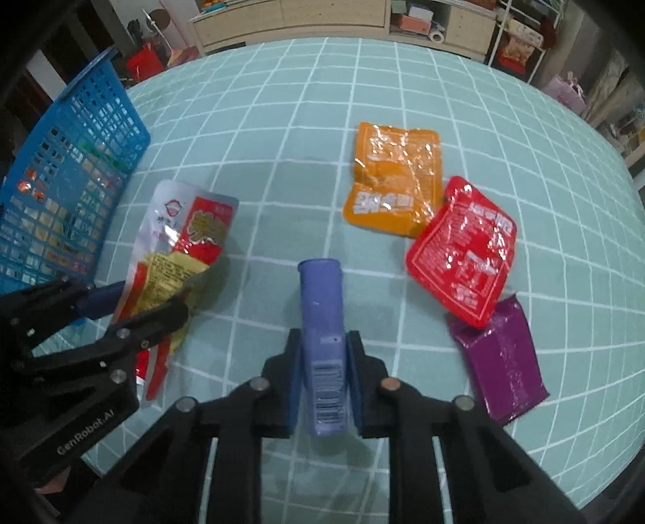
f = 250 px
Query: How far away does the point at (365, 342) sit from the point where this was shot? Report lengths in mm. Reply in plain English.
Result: From the lens, the point at (365, 342) is about 118 millimeters away.
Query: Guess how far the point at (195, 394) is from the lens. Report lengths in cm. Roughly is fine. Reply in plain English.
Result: The distance from the camera to the point at (195, 394) is 12 centimeters.
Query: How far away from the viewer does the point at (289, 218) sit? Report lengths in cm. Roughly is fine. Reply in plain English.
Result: The camera sees the point at (289, 218) at a depth of 14 centimeters.
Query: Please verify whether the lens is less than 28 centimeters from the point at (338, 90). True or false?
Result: True
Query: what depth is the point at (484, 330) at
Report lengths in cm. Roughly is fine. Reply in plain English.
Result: The camera sees the point at (484, 330) at a depth of 11 centimeters.
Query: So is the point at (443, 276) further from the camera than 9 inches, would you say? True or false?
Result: False
